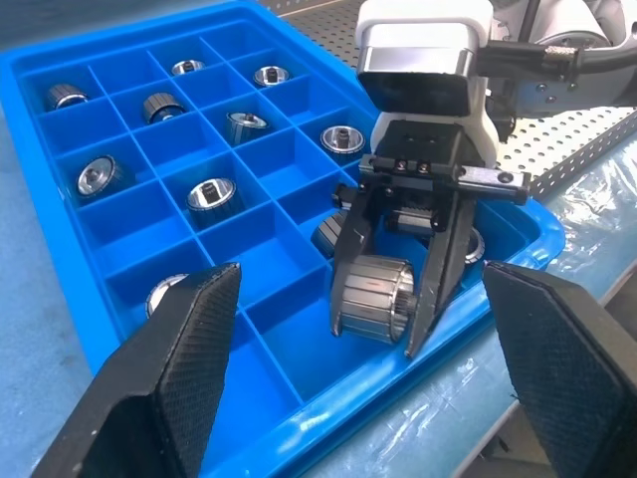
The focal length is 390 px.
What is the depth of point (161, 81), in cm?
31.7
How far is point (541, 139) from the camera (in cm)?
35.3
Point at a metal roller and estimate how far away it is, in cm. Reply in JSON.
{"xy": [376, 308], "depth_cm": 15.7}
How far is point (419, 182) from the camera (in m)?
0.177
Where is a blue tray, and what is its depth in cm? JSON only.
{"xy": [300, 412], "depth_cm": 15.3}
